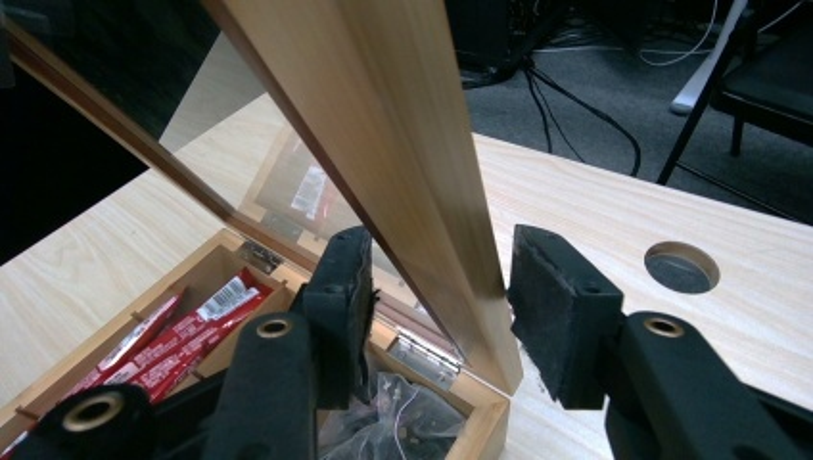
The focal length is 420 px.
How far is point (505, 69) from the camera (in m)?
1.68
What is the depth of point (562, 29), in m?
1.86
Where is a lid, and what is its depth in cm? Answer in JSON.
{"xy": [376, 114], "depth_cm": 5.1}
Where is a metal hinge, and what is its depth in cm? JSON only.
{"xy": [413, 351], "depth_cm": 21.9}
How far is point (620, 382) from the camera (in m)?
0.07
